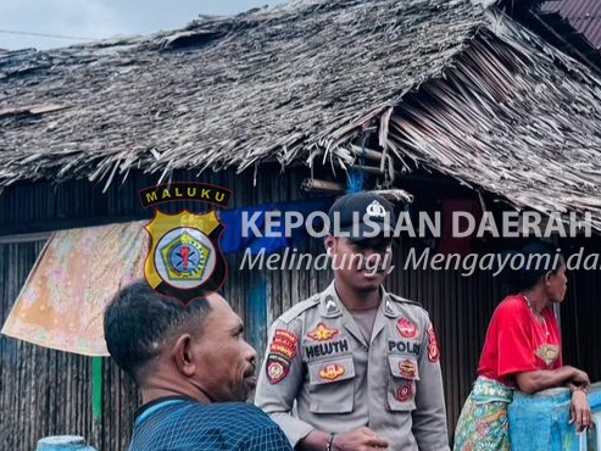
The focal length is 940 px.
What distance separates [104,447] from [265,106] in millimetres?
2731

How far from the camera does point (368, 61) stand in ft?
21.6

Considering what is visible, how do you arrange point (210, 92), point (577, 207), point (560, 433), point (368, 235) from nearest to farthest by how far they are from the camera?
point (368, 235), point (560, 433), point (577, 207), point (210, 92)

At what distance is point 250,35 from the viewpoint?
8.84 m

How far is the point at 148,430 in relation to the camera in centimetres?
187

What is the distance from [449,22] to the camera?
7.03 m

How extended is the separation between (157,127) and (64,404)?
222 centimetres

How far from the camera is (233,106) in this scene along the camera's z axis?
21.4 ft

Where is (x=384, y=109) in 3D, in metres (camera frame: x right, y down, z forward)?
(0.47, -0.65, 5.24)

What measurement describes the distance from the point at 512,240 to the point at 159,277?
2.59 metres

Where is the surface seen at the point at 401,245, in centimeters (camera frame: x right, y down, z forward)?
(65, 13, 596)

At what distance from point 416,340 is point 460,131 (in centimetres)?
252

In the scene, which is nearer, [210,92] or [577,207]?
[577,207]

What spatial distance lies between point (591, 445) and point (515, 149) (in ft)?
7.03

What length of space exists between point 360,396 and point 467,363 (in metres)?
3.15

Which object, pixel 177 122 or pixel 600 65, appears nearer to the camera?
pixel 177 122

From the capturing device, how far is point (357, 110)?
5373 millimetres

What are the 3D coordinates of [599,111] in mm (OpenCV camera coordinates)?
(2556, -983, 7835)

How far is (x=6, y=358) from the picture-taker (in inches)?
303

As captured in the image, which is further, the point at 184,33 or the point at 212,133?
the point at 184,33

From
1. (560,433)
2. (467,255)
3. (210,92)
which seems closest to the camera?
(560,433)

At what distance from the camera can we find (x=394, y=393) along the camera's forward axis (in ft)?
11.4

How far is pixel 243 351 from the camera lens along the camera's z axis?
6.63 ft
